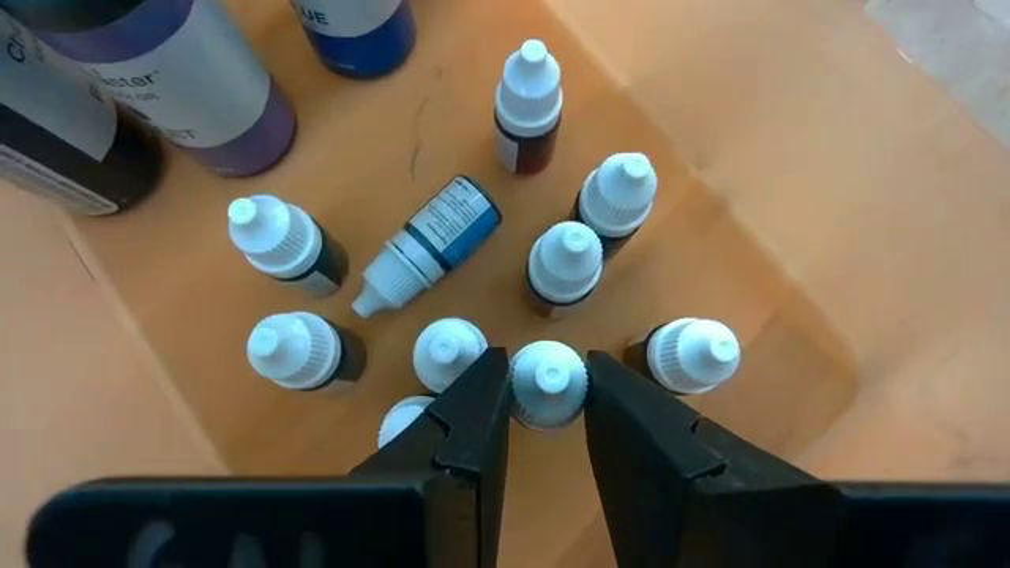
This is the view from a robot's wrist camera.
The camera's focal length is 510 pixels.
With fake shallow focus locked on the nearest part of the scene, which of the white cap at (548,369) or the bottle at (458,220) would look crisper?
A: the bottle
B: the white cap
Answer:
B: the white cap
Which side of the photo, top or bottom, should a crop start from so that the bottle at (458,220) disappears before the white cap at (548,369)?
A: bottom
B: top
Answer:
B: top
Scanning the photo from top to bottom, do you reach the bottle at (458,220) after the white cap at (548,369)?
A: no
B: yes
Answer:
A: no
